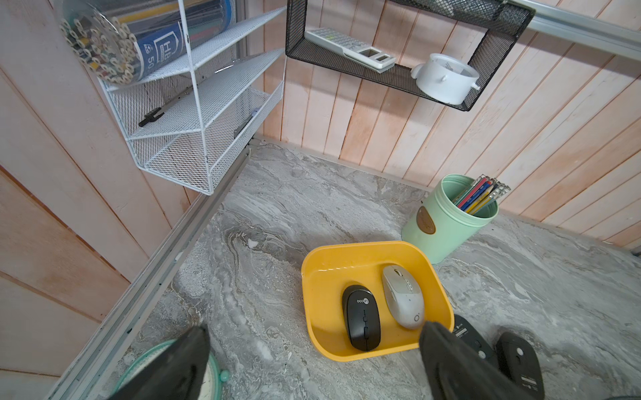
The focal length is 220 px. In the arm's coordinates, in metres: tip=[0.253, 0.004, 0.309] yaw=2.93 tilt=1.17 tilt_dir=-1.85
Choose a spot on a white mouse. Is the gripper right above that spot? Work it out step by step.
White mouse: at (404, 296)
Where the gripper would land: (282, 382)
Offset right in the picture ~ 0.194 m
Offset up in the picture ~ 0.108 m
Picture right, in the arm's axes = (cos(yaw), sin(yaw)) = (cos(2.93), sin(2.93)) = (-0.978, 0.210)
Picture up, in the arm's axes = (-sin(yaw), cos(yaw)) = (-0.210, -0.978)
Move = offset right * picture right + offset up * picture up = 0.194 * (-0.978, 0.210) + 0.108 * (-0.210, -0.978) = (-0.212, -0.065) m
Goal = tip + move = (0.253, 0.004) + (-0.212, -0.065) = (0.041, -0.061) m
Length of the move = sqrt((-0.212)**2 + (-0.065)**2) = 0.222 m
Lined up (within 0.02 m)? 0.222 >= 0.02, so no
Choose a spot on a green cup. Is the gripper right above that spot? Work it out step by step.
Green cup: at (439, 227)
Where the gripper would land: (282, 382)
Offset right in the picture ~ 0.260 m
Offset up in the picture ~ 0.207 m
Picture right, in the arm's axes = (cos(yaw), sin(yaw)) = (cos(2.93), sin(2.93)) = (-0.978, 0.210)
Picture up, in the arm's axes = (-sin(yaw), cos(yaw)) = (-0.210, -0.978)
Move = offset right * picture right + offset up * picture up = 0.260 * (-0.978, 0.210) + 0.207 * (-0.210, -0.978) = (-0.298, -0.148) m
Goal = tip + move = (0.253, 0.004) + (-0.298, -0.148) = (-0.045, -0.144) m
Length of the move = sqrt((-0.298)**2 + (-0.148)**2) = 0.333 m
Lined up (within 0.02 m)? 0.333 >= 0.02, so no
